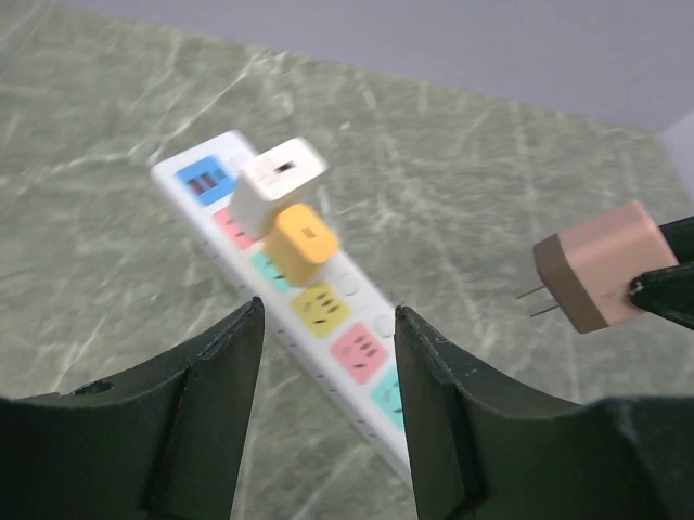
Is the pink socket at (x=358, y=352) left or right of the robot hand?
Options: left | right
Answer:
right
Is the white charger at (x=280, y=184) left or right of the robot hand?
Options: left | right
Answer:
left
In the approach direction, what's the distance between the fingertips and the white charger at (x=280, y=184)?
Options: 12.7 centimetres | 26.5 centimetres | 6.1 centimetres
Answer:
12.7 centimetres
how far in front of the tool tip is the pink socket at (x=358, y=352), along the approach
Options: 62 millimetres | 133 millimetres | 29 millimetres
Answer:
62 millimetres
